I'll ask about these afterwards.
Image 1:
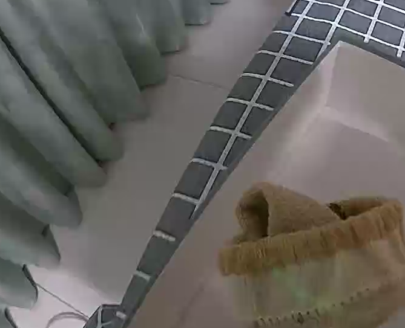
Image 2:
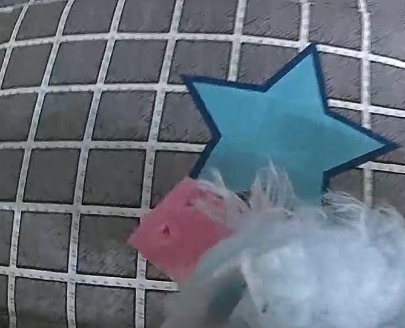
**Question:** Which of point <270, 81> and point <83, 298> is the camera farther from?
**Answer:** Point <270, 81>.

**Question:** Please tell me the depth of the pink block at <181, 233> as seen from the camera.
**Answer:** 18.3 centimeters.

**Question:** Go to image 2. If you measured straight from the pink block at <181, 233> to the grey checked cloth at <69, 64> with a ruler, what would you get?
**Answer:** 14.6 centimeters.

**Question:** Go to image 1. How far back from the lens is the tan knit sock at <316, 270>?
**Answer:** 7.9 centimeters.

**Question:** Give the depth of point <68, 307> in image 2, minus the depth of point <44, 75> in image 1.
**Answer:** -52.2 centimeters.

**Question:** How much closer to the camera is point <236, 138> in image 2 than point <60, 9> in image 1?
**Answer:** 49.2 centimeters.

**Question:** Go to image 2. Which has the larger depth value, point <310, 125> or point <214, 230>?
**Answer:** Point <310, 125>.

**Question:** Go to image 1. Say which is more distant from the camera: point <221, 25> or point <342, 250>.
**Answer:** Point <221, 25>.

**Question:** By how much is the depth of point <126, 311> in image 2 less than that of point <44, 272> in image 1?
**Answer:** 75.1 centimeters.

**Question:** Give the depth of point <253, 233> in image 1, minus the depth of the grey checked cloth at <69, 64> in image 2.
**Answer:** -13.6 centimeters.

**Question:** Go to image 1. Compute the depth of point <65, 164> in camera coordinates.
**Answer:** 90.9 centimeters.

